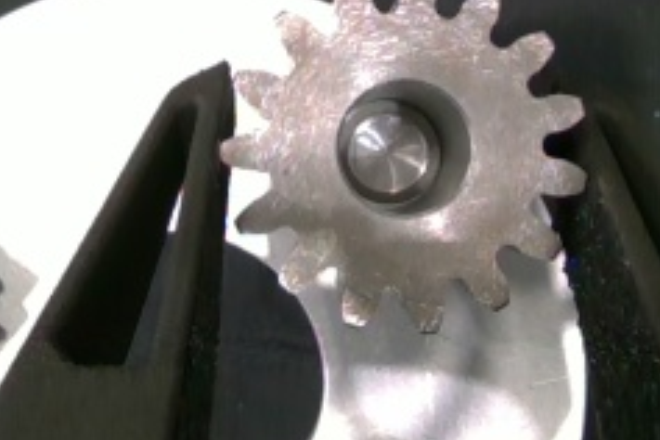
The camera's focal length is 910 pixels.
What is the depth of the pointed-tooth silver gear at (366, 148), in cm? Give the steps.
Real size ≈ 3.6 cm
Edges: (224, 148), (541, 148)
Size in pixels = 541 − 224 = 317 px
Depth = focal length × real size ÷ size in pixels = 910 × 3.6 ÷ 317 = 10.3 cm
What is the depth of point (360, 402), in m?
0.15
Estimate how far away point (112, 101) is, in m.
0.15
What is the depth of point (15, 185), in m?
0.15
